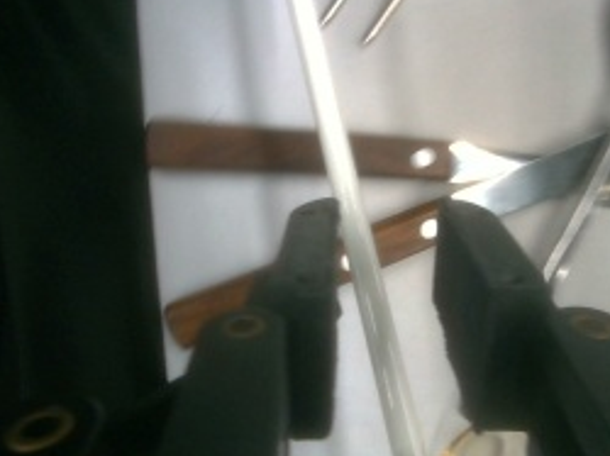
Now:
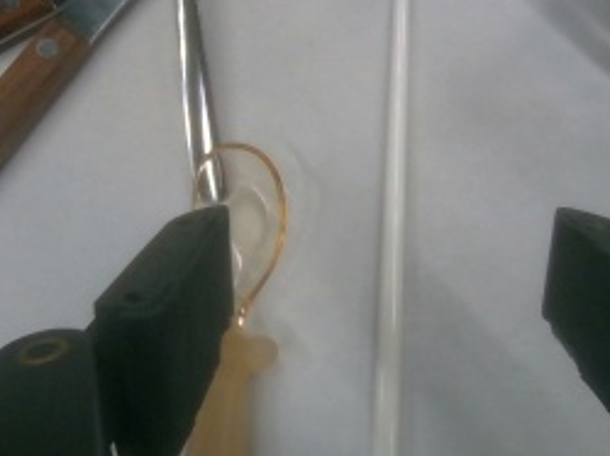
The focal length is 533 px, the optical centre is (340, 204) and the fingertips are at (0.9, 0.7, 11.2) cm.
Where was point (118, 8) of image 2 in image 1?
[507, 210]
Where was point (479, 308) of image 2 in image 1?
out of view
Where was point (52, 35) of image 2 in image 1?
[439, 216]
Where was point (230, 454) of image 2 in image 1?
out of view
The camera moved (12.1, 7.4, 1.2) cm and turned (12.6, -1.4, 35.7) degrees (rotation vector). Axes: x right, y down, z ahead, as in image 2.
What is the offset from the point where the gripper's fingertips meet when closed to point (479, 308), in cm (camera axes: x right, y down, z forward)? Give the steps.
Same point in image 1: out of view, so can't triangulate
Depth ≈ 14.7 cm
Right of the camera = (x − centre x) × depth ÷ focal length = (479 − 340) × 14.7 ÷ 533 = 3.8 cm
Down from the camera = (y − centre y) × depth ÷ focal length = (308 − 204) × 14.7 ÷ 533 = 2.9 cm
Offset = (right, down, depth) − fingertips = (3.8, 2.9, 14.7) − (0.9, 0.7, 11.2) = (2.9, 2.2, 3.5) cm
Between the fingers? no
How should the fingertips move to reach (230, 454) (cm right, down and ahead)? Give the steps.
Same point in image 1: out of view, so can't triangulate
Depth ≈ 13.0 cm
Right of the camera = (x − centre x) × depth ÷ focal length = (230 − 340) × 13.0 ÷ 533 = -2.7 cm
Down from the camera = (y − centre y) × depth ÷ focal length = (454 − 204) × 13.0 ÷ 533 = 6.1 cm
Offset = (right, down, depth) − fingertips = (-2.7, 6.1, 13.0) − (0.9, 0.7, 11.2) = (-3.6, 5.4, 1.8) cm
Between the fingers? no
